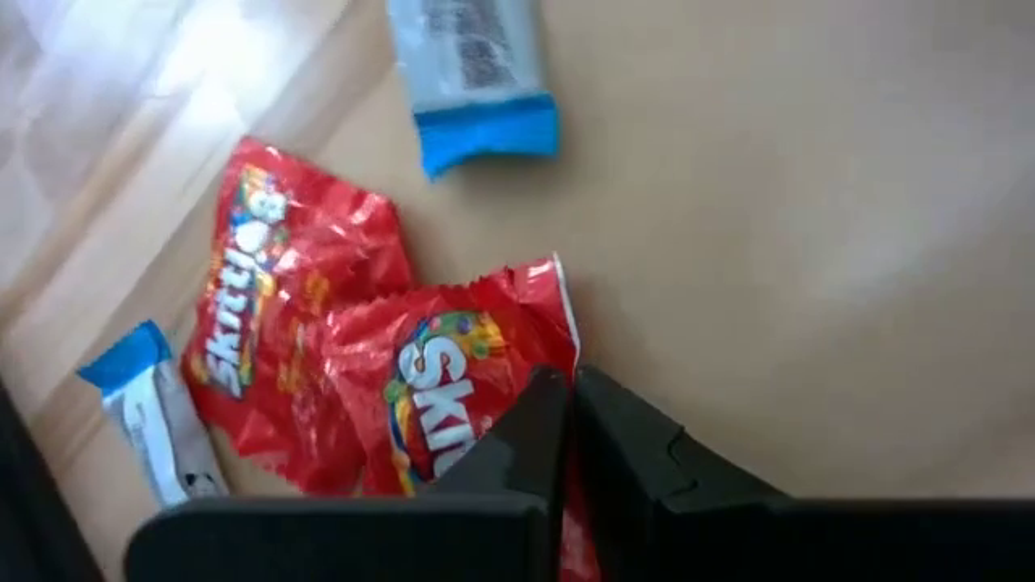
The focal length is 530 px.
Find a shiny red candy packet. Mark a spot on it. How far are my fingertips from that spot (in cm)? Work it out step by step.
Where the fingertips would meet: pixel (570, 387), depth ~ 11.0 cm
Shiny red candy packet: pixel (308, 241), depth ~ 13.0 cm
Forward = object depth - fingertip depth = 13.0 - 11.0 = 2.0 cm
Right of the fingertips ~ -6.3 cm
Down from the fingertips ~ -3.3 cm
Total distance = sqrt(forward**2 + right**2 + down**2) = sqrt(2.0**2 + (-6.3)**2 + (-3.3)**2) = 7.4 cm
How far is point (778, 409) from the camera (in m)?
0.102
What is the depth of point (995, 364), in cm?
9.0
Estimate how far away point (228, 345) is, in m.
0.139
